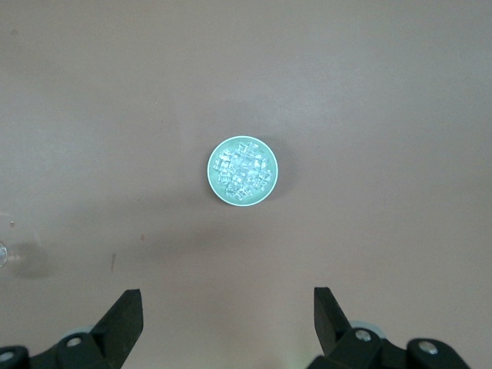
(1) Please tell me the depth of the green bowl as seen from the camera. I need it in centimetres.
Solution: Around 59.2 cm.
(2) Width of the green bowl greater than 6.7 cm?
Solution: Yes.
